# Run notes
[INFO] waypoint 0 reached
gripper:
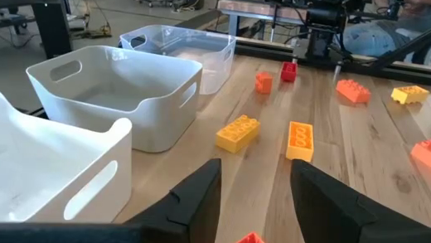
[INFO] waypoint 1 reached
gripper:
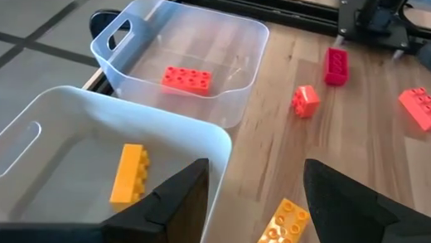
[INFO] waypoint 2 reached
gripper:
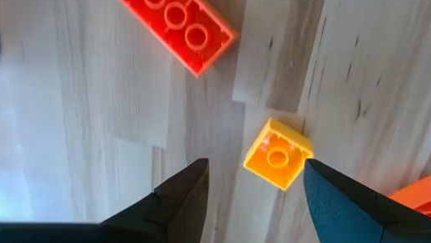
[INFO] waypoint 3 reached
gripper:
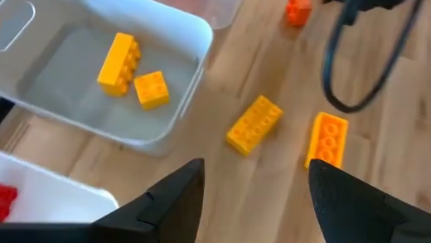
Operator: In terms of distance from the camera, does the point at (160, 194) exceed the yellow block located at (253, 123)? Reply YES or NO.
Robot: NO
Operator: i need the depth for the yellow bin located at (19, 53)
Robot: 0.293 metres
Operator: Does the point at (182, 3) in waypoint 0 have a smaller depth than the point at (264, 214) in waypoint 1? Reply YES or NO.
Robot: NO
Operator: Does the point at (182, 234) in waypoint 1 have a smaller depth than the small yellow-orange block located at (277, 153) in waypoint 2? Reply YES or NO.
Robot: YES
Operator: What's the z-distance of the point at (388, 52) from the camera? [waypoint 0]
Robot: 0.599 metres
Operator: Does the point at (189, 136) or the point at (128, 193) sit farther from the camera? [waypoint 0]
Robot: the point at (189, 136)
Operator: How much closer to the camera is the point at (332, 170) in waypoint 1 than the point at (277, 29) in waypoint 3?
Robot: 0.274 metres
